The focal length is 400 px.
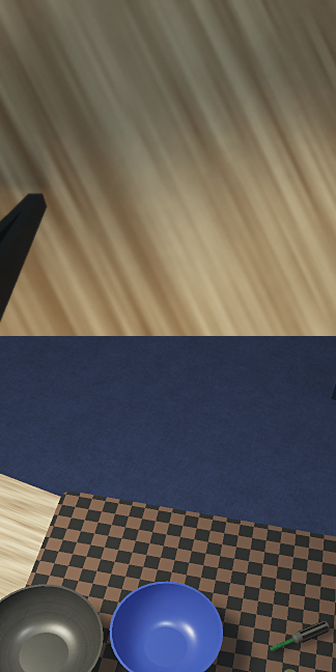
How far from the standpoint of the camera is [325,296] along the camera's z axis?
5.30 inches

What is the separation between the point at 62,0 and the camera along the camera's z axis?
127 millimetres

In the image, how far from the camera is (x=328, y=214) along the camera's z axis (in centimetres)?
13.3

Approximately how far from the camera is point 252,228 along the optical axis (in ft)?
0.43

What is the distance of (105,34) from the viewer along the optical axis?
0.420 ft

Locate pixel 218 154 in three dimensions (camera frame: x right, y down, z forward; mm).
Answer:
(17, -4, 131)

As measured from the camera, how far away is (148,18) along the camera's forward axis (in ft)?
0.42

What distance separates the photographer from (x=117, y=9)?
0.13 meters

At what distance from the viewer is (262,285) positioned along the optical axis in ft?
0.44

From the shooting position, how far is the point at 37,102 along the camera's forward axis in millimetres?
129
